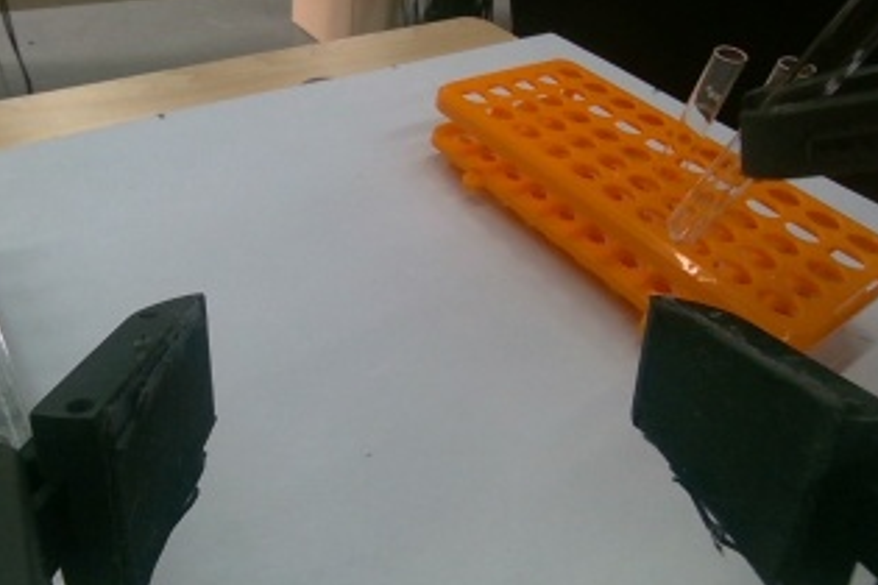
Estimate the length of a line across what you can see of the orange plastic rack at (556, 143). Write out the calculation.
Real size ≈ 23.8 cm
Edge pixels: (440, 92), (843, 319)
Size in the image = √((843 − 440)² + (319 − 92)²) = 463 px
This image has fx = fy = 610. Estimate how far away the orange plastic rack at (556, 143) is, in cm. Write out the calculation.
Distance = focal length × real size / size in the image = 610 × 23.8 / 463 = 31.4 cm
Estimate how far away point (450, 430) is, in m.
0.26
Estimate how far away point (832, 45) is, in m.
0.20
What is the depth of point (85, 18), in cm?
200.1
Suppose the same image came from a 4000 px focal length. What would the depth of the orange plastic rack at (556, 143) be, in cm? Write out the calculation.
Distance = focal length × real size / size in the image = 4000 × 23.8 / 463 = 205.6 cm
